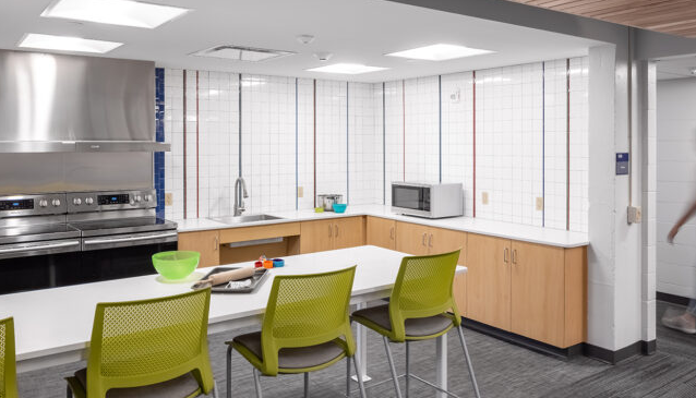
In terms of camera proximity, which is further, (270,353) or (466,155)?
(466,155)

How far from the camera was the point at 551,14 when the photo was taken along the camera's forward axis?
3.75 meters

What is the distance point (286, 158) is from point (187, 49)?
206 centimetres

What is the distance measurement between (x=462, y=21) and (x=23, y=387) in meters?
3.58

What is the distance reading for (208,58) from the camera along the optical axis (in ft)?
15.6

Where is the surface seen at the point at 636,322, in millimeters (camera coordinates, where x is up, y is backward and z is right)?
(-921, -4463, 2157)

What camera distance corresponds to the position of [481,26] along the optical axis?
3.57 meters

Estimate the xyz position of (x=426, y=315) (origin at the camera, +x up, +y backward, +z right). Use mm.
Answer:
(-593, -3034, 397)

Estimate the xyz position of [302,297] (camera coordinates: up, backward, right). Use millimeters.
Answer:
(-426, -2590, -197)

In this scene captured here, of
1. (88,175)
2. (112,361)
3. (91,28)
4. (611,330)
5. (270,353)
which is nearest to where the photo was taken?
(112,361)

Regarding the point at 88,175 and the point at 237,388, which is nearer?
the point at 237,388

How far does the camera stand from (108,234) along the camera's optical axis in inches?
182

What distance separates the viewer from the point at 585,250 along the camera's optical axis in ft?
14.5

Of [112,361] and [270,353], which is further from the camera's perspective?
[270,353]

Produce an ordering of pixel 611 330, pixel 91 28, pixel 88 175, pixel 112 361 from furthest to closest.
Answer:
pixel 88 175 → pixel 611 330 → pixel 91 28 → pixel 112 361

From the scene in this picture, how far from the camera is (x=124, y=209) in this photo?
5.21 m

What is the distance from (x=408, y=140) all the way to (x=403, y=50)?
6.65ft

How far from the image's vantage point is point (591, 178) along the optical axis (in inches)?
173

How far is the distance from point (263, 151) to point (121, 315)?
159 inches

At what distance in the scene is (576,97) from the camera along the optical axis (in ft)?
15.6

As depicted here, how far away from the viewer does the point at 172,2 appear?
9.64 feet

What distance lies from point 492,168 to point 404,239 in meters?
1.05

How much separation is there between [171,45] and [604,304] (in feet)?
11.9
